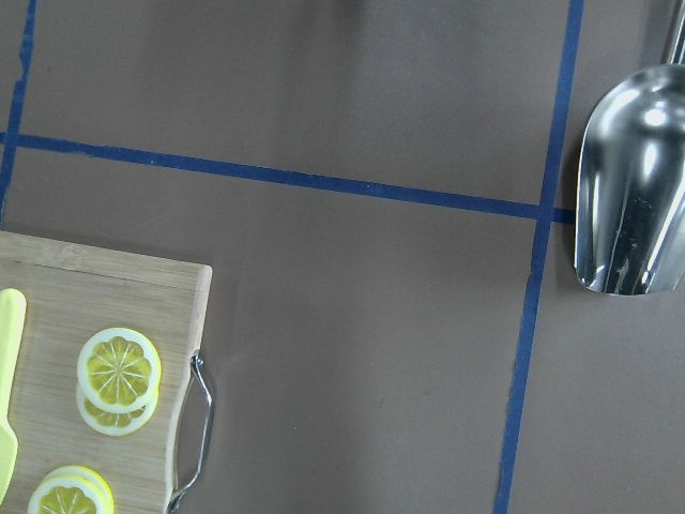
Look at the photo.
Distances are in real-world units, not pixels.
<question>Between the spot at pixel (x=324, y=148) and the spot at pixel (x=102, y=45), how far is it? A rough figure will do. Tell me briefly.</question>
<answer>Estimated: 188 mm.</answer>
<question>So how far away from us is the spot at pixel (x=324, y=148) in this picture? A rough figure will do. Tell me briefly.</question>
<answer>I'd estimate 362 mm.</answer>
<question>Would you say the spot at pixel (x=110, y=117) sits under 910 mm away from the camera? Write 1 for yes and 0 for no.</question>
<answer>1</answer>
<question>Find the distance between the spot at pixel (x=636, y=428) and the camera. A rough figure will do. Tell me briefly.</question>
<answer>Depth: 344 mm.</answer>
<question>Compute the depth of the spot at pixel (x=638, y=48) in camera coordinates. A rough figure will do. Tell me briefly.</question>
<answer>Close to 349 mm.</answer>
<question>Tell me the distance from the viewpoint to the spot at pixel (x=102, y=45). A rough figure will do. Tell me briefly.</question>
<answer>Around 374 mm.</answer>
<question>Give me the depth of the spot at pixel (x=46, y=408). A rough figure will do. Tell me briefly.</question>
<answer>Approximately 353 mm.</answer>
